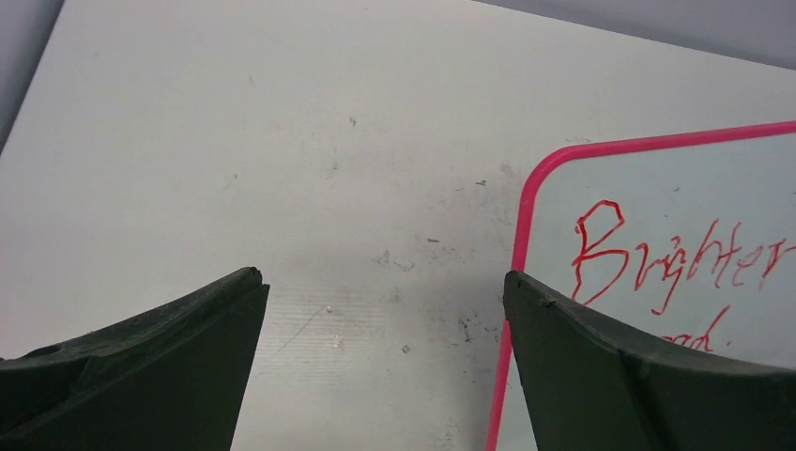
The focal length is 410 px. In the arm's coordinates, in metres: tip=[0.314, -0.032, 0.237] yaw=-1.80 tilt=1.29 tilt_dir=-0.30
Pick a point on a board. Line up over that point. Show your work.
Board: pixel (659, 215)
Spot straight below the gripper: (330, 349)
Error right in the image ≈ 0.165 m
Error up in the image ≈ 0.055 m
Image right, in the arm's axes = (cos(yaw), sin(yaw)) = (cos(-1.80), sin(-1.80)) = (-0.227, -0.974)
Image up, in the arm's axes = (-sin(yaw), cos(yaw)) = (0.974, -0.227)
Move = error right * image right + error up * image up = 0.165 * (-0.227, -0.974) + 0.055 * (0.974, -0.227) = (0.016, -0.173) m
Goal = tip + move = (0.314, -0.032) + (0.016, -0.173) = (0.330, -0.205) m
Distance to move = sqrt(0.016^2 + (-0.173)^2) = 0.174 m
Lined up to begin with (within 0.02 m)? 0.174 >= 0.02, so no
